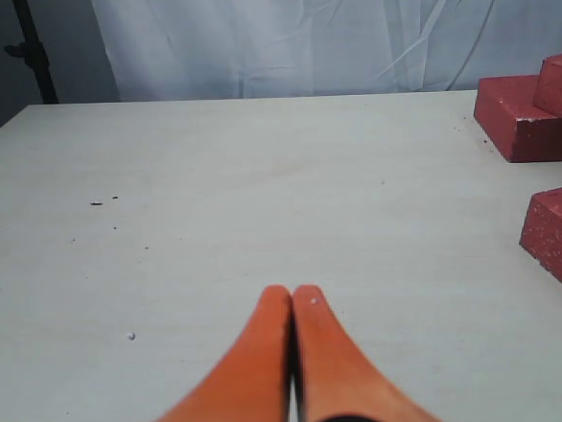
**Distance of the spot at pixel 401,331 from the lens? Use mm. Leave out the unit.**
321

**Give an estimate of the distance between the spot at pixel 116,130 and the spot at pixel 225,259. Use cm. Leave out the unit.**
30.6

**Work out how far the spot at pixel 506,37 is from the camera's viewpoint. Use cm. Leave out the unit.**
64.1

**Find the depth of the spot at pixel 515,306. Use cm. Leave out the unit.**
33.3

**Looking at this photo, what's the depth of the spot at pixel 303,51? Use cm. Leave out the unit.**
66.0

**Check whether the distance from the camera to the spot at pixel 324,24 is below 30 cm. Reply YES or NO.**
NO

